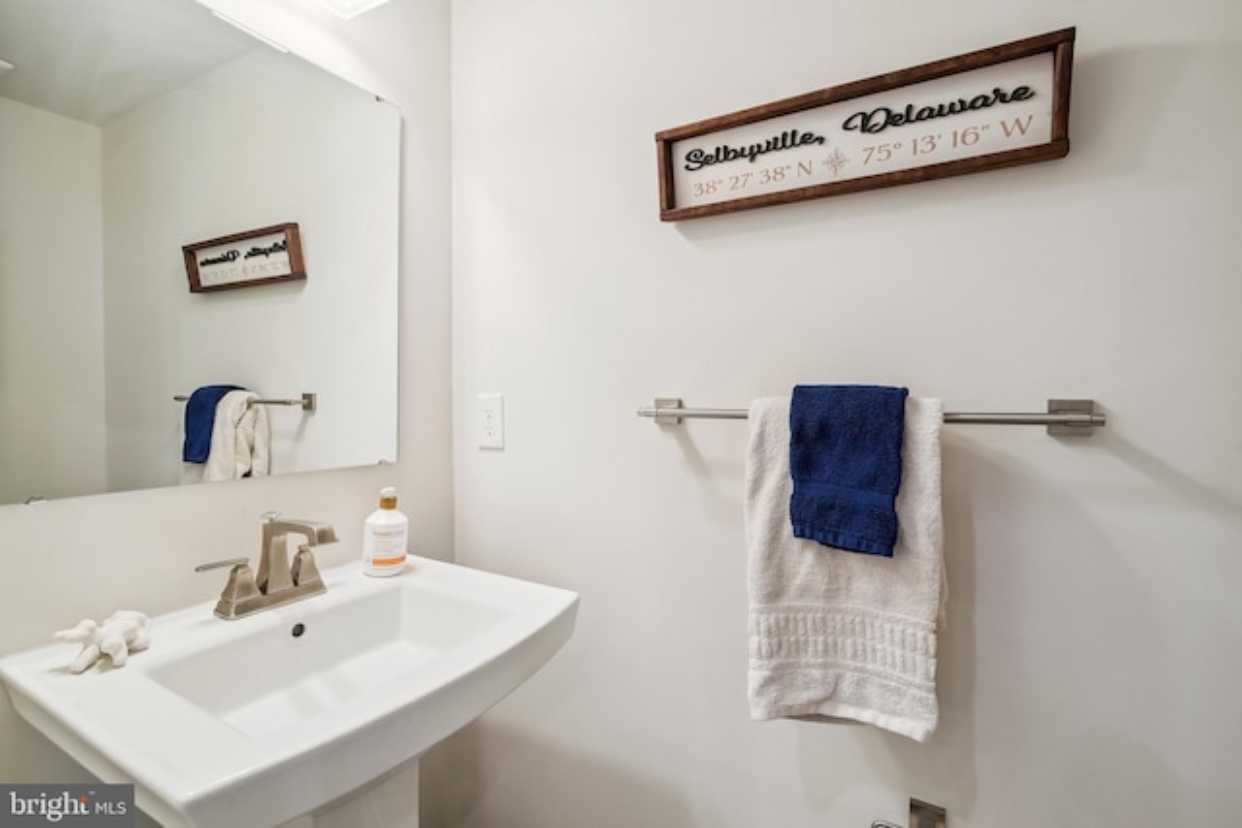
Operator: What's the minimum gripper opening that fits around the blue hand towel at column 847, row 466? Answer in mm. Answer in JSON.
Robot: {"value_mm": 147}
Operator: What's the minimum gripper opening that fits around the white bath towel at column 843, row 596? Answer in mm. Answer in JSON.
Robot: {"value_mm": 271}
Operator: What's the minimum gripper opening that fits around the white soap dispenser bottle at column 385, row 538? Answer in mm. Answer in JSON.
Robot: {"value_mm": 73}
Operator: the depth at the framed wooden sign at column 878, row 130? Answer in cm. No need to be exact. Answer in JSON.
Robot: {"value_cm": 92}
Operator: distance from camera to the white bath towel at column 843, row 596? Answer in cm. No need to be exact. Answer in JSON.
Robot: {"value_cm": 91}
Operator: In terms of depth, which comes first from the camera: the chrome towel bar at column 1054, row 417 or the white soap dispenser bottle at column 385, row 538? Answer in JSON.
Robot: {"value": "chrome towel bar"}
